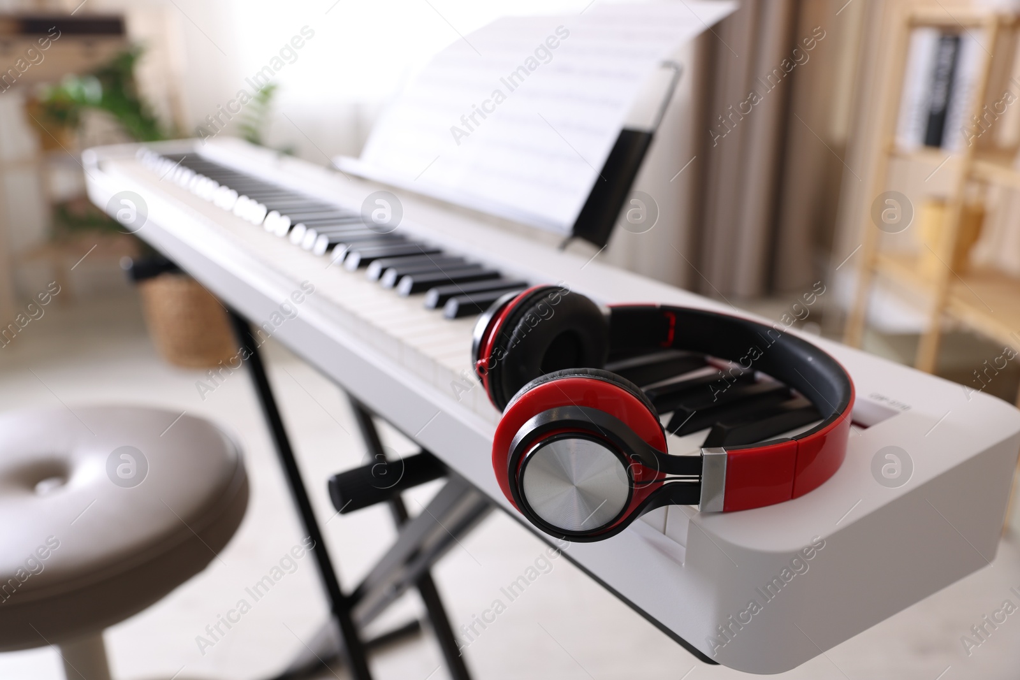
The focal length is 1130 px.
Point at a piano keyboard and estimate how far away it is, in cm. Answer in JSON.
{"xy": [474, 297], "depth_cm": 78.9}
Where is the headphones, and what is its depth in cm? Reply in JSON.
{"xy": [615, 423], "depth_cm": 49.5}
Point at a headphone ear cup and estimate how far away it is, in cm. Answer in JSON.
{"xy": [545, 340], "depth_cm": 59.6}
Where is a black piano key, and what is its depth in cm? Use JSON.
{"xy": [727, 406], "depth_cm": 60.6}
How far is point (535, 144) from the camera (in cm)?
90.5
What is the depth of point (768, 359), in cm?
63.8
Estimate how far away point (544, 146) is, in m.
0.896
